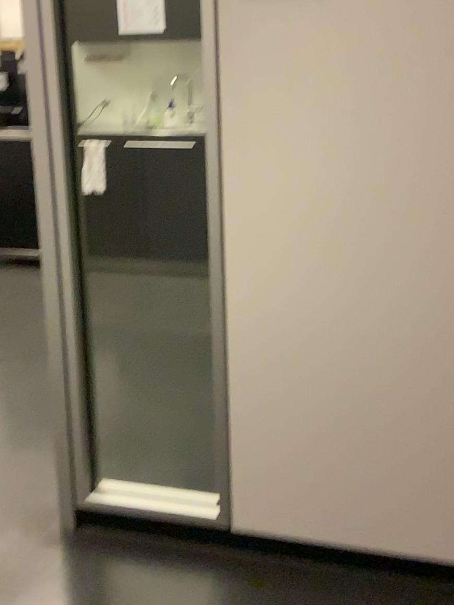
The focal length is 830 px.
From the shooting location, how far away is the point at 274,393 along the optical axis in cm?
217

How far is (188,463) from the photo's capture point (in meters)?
2.87

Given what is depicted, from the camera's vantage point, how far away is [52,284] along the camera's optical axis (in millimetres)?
2291

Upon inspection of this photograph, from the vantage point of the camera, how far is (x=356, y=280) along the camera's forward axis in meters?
2.02

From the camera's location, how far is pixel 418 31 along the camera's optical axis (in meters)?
1.80

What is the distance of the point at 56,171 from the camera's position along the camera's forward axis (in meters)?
2.16

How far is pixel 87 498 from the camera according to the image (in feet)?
8.13

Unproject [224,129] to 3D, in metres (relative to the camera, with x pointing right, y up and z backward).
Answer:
(-0.01, 0.42, -2.00)

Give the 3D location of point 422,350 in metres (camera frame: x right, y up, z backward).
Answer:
(0.47, -0.12, -2.02)

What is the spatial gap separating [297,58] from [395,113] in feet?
0.86

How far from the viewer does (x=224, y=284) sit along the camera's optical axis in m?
2.13

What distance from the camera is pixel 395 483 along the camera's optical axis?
2.15 meters

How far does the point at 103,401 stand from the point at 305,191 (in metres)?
1.64

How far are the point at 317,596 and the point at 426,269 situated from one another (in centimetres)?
87

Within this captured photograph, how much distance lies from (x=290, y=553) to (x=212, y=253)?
847 mm

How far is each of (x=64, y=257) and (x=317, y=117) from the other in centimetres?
80

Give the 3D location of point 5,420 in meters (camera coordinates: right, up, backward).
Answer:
(-0.84, -0.45, -3.24)
